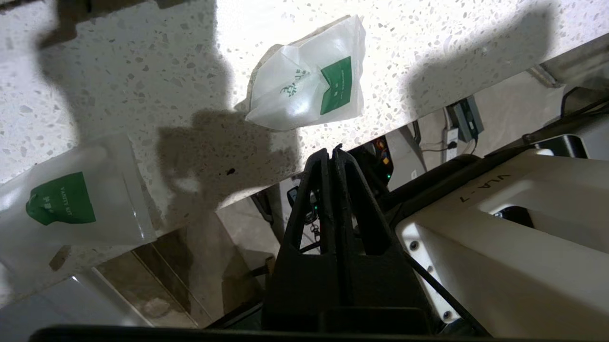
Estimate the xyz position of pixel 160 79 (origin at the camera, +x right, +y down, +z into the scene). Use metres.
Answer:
(-0.085, -0.056, 0.180)

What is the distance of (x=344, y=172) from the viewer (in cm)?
11.5

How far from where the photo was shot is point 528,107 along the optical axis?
1.428m

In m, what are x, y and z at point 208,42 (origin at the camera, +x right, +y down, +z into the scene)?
(-0.056, -0.078, 0.179)

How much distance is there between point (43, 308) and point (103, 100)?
0.516 meters

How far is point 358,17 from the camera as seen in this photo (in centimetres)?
19.2

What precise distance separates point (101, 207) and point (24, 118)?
63 mm

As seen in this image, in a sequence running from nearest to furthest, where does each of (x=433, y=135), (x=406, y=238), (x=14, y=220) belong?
(x=14, y=220)
(x=406, y=238)
(x=433, y=135)

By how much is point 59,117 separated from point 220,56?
0.096 meters

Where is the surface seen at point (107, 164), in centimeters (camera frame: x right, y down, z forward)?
(-11.6, -0.7, 18.0)

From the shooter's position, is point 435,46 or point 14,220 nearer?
point 14,220

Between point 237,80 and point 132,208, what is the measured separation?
100mm

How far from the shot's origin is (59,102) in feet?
0.556

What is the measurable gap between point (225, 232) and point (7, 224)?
3.679 feet

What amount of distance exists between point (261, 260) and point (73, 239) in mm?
1224

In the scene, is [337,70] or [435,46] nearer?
[337,70]

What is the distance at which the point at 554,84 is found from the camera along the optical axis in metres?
1.390

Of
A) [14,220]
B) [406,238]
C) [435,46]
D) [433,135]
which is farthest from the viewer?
[433,135]

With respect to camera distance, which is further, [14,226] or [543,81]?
[543,81]

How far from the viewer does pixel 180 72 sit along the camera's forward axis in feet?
0.595

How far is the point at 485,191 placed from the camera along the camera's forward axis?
0.320 meters

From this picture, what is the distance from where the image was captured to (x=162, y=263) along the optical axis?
1.997ft

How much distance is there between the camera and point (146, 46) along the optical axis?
0.171m
